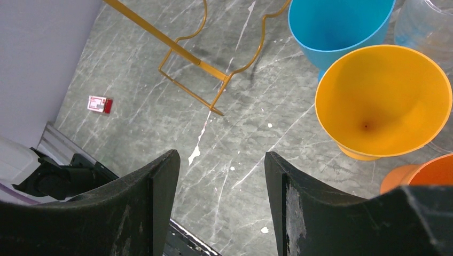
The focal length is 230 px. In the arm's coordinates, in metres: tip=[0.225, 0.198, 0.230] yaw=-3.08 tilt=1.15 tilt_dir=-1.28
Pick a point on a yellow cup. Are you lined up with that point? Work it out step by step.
Yellow cup: at (382, 100)
Going straight down, the gripper lands at: (294, 169)
Error right in the image ≈ 0.108 m
Error up in the image ≈ 0.061 m
Image right, in the arm's axes = (cos(yaw), sin(yaw)) = (cos(-3.08), sin(-3.08)) = (-0.998, -0.062)
Image up, in the arm's axes = (-sin(yaw), cos(yaw)) = (0.062, -0.998)
Move = error right · image right + error up · image up = 0.108 · (-0.998, -0.062) + 0.061 · (0.062, -0.998) = (-0.104, -0.068) m
Target = tip + move = (0.225, 0.198) + (-0.104, -0.068) = (0.121, 0.130) m
Length of the move = √((-0.104)² + (-0.068)²) = 0.124 m
Lined up (within 0.02 m)? 0.124 ≥ 0.02, so no
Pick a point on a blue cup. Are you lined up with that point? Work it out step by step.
Blue cup: at (335, 26)
Going straight down, the gripper lands at: (294, 169)
Error right in the image ≈ 0.074 m
Error up in the image ≈ 0.152 m
Image right, in the arm's axes = (cos(yaw), sin(yaw)) = (cos(-3.08), sin(-3.08)) = (-0.998, -0.062)
Image up, in the arm's axes = (-sin(yaw), cos(yaw)) = (0.062, -0.998)
Move = error right · image right + error up · image up = 0.074 · (-0.998, -0.062) + 0.152 · (0.062, -0.998) = (-0.064, -0.156) m
Target = tip + move = (0.225, 0.198) + (-0.064, -0.156) = (0.161, 0.042) m
Length of the move = √((-0.064)² + (-0.156)²) = 0.169 m
Lined up (within 0.02 m)? 0.169 ≥ 0.02, so no
